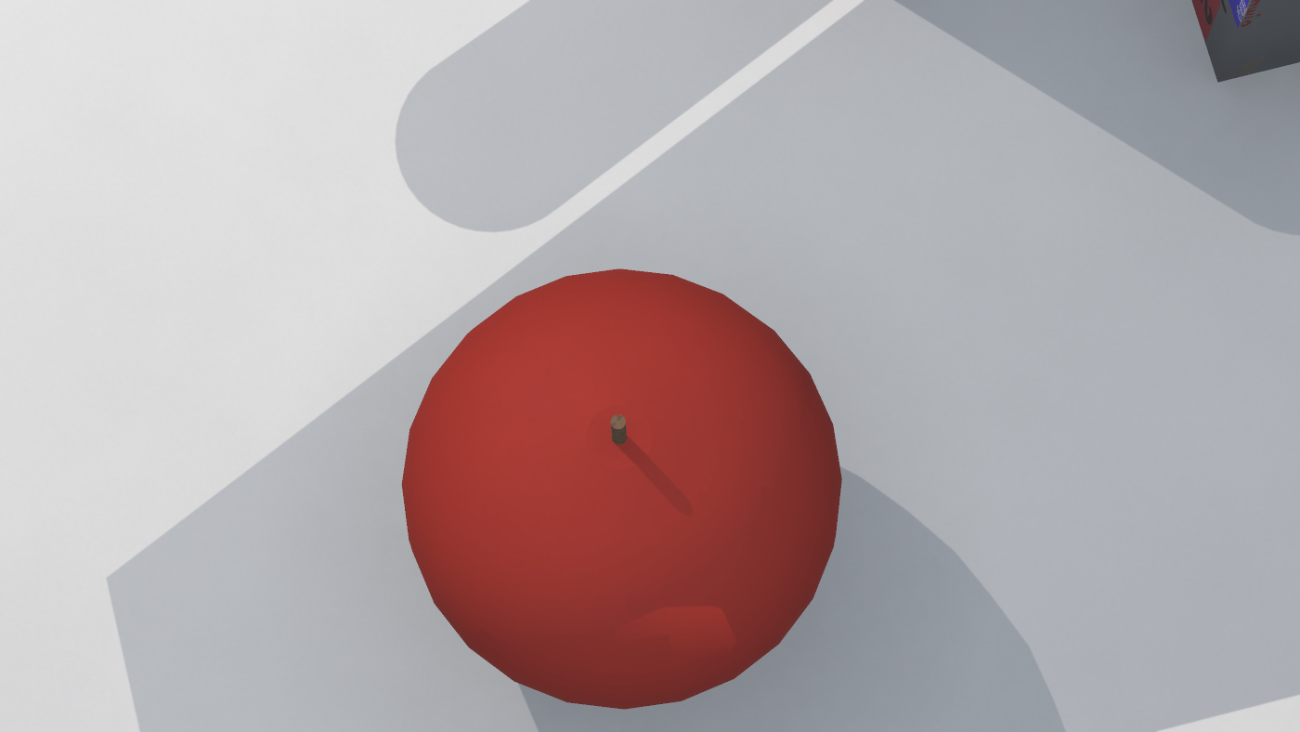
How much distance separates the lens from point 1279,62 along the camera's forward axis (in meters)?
0.70

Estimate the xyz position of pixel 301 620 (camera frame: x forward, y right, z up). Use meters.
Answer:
(0.672, -0.065, -0.047)

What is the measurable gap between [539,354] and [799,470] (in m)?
0.05

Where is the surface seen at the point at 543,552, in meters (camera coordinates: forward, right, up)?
(0.608, -0.018, -0.031)

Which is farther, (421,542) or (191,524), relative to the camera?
(191,524)

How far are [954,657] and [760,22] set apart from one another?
13.0cm

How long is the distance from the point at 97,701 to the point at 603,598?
114 mm

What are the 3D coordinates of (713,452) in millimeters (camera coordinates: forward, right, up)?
(609, 11, -15)

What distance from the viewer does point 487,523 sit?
0.61 m

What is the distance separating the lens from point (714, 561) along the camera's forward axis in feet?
2.00

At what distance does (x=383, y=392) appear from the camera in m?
0.68

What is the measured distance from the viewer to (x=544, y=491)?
23.90 inches

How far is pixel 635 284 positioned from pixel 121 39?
134mm

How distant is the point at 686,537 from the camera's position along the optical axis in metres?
0.61

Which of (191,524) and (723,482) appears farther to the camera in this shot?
(191,524)

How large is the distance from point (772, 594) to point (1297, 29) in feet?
0.51

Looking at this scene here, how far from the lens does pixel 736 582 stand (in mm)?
612

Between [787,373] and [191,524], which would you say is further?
[191,524]

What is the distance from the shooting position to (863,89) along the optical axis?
2.295ft

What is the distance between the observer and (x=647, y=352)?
0.61 m

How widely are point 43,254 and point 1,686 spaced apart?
0.274ft
